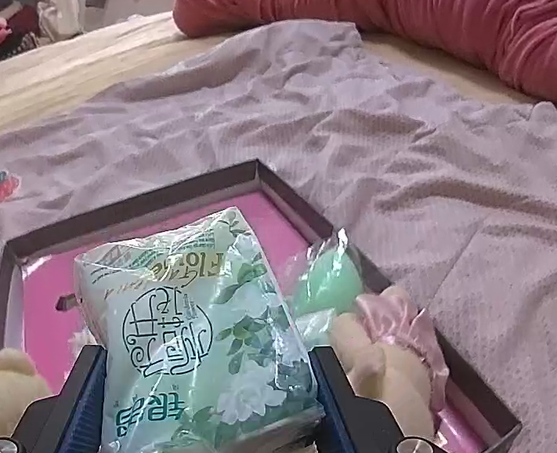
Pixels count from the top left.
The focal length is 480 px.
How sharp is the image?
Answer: Slightly soft and grainy
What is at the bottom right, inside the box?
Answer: A plush toy with a pink bow
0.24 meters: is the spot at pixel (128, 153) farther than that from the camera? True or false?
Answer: true
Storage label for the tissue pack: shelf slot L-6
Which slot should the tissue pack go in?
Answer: The tissue pack should go in slot L-6.
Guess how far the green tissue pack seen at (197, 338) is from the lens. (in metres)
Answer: 0.114 meters
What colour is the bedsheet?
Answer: The bedsheet is a pale greyish purple.
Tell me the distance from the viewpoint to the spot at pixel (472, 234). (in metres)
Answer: 0.317 meters
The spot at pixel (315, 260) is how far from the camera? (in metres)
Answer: 0.258 meters
